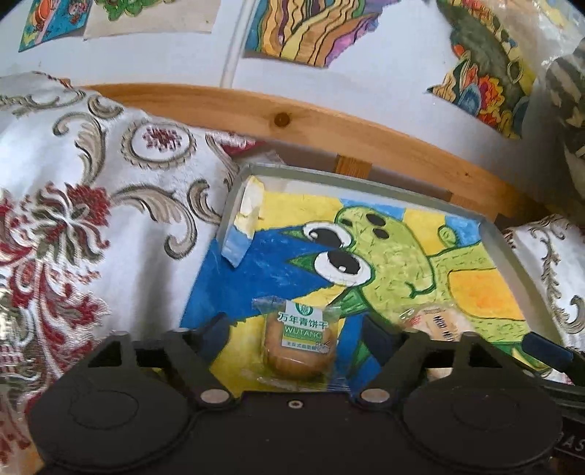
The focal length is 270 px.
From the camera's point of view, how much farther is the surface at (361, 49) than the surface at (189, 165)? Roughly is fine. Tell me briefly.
Around 4in, I think.

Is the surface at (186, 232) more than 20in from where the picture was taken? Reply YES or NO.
NO.

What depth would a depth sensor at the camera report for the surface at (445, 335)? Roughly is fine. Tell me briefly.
I'd say 7in.

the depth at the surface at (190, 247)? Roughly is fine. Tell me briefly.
The camera is 7in from the surface at (190, 247).

